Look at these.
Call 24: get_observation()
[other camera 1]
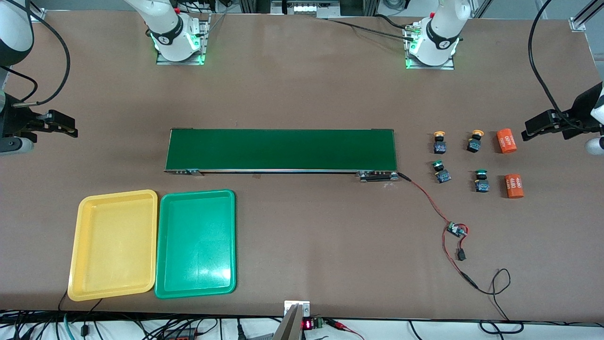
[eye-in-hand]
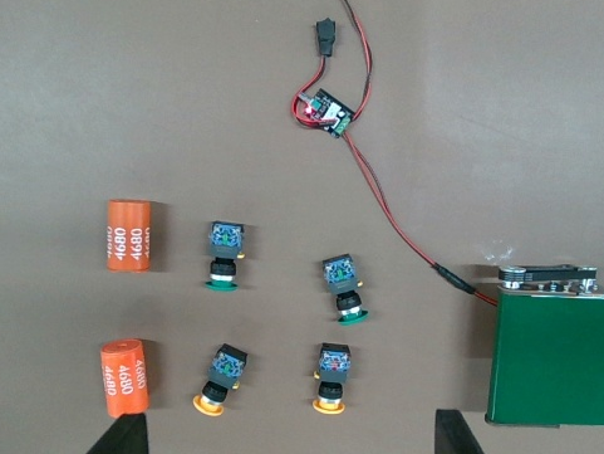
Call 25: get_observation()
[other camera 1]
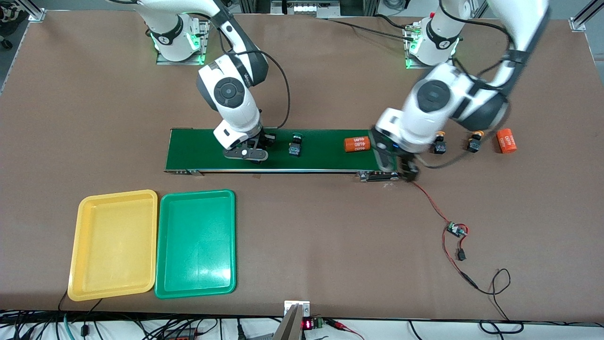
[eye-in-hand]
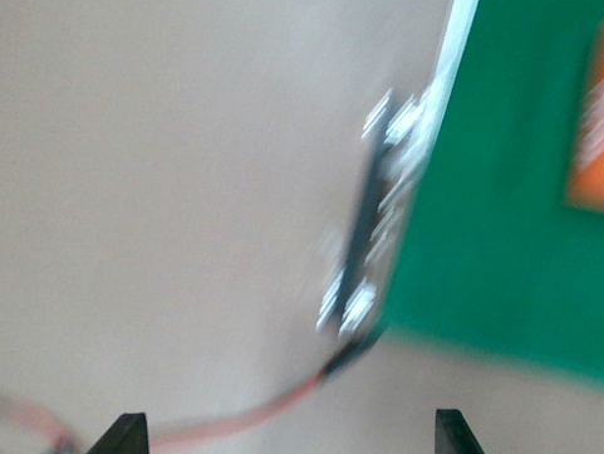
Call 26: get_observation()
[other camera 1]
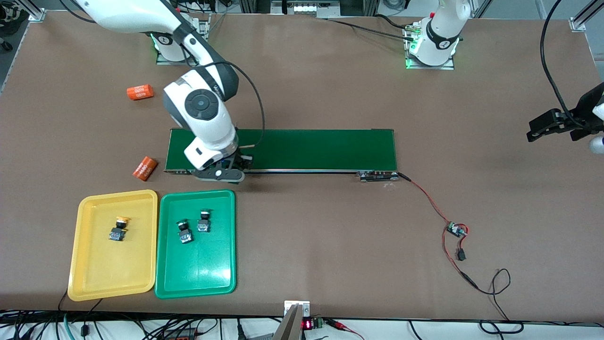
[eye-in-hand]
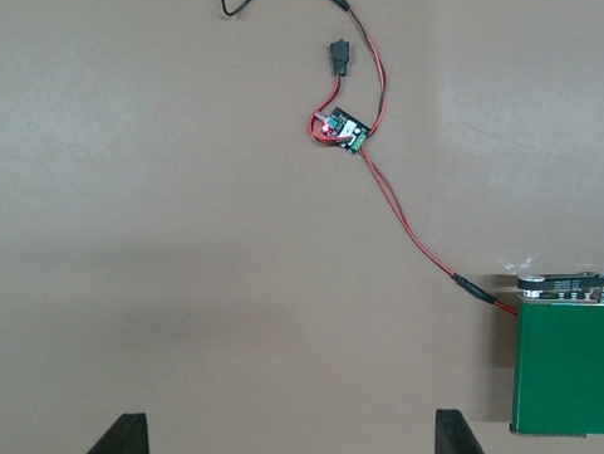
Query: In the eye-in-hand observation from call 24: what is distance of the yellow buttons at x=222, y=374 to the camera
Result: 0.574 metres.
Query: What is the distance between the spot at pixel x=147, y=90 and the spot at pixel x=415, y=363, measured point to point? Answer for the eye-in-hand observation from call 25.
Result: Just about 0.250 metres.
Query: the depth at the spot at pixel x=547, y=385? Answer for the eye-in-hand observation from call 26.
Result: About 0.520 metres.
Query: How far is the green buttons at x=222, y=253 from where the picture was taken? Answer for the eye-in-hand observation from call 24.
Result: Roughly 0.556 metres.
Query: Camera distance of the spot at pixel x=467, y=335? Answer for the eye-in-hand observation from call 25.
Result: The depth is 0.248 metres.
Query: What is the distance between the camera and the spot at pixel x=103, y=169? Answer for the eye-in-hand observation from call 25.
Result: 0.326 metres or so.
